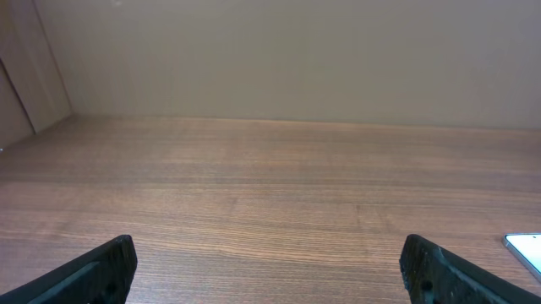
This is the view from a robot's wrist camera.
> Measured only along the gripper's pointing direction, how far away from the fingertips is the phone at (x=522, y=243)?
around 6.2 inches
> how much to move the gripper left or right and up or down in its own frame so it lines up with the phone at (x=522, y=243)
right: 11.1 inches; down: 6.1 inches
